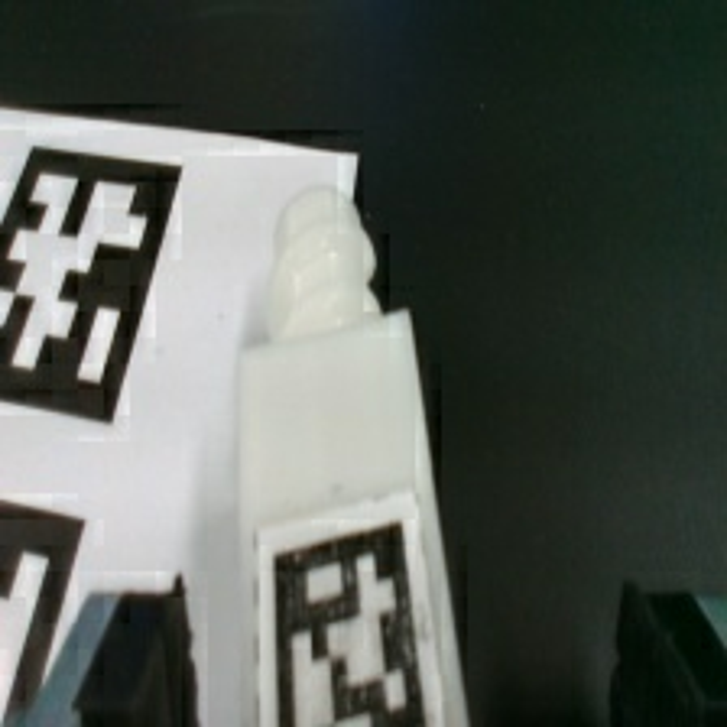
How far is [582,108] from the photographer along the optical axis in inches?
5.83

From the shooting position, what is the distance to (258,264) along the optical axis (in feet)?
0.441

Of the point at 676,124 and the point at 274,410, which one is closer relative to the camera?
the point at 274,410

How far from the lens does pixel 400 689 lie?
0.068 metres

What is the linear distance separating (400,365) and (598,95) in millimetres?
100

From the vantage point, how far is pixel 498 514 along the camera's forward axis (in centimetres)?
10.9

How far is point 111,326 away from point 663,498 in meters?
0.131

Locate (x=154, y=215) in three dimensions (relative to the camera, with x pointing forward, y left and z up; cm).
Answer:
(14.2, 5.9, 2.2)

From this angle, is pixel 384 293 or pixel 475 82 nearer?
pixel 384 293

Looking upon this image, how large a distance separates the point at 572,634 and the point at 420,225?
0.220 ft

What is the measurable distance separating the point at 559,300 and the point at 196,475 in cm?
8.9

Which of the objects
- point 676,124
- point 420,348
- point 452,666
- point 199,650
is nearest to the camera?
point 452,666

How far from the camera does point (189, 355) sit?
12.6cm

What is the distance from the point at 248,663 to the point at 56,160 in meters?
0.123

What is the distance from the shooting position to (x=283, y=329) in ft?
0.312

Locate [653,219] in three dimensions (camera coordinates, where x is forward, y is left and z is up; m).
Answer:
(0.134, -0.074, 0.020)

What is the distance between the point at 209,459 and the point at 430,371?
52mm

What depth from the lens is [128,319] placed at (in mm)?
131

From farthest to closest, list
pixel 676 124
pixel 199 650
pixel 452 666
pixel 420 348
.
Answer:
pixel 676 124
pixel 420 348
pixel 199 650
pixel 452 666

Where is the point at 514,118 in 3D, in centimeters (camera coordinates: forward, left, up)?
(14.8, -4.2, 3.9)

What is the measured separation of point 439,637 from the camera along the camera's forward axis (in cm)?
7.0

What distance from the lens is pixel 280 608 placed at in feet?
0.237

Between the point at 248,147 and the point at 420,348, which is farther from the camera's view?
the point at 248,147
